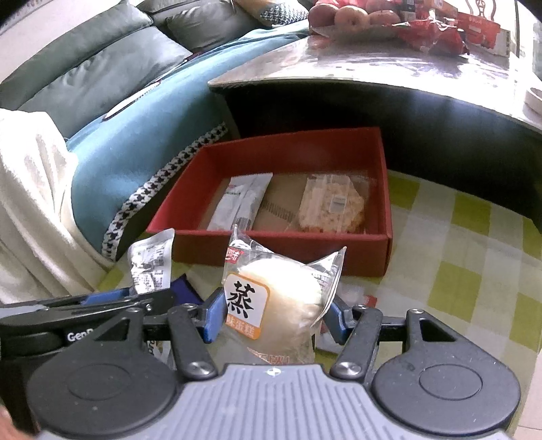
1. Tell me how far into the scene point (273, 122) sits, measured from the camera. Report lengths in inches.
15.7 inches.
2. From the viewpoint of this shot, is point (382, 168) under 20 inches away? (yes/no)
Yes.
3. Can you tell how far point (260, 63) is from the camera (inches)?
Roughly 15.7 inches from the viewpoint.
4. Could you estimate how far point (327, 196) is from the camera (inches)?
Close to 11.1 inches.
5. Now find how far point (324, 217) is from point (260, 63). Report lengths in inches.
It's about 13.5 inches.
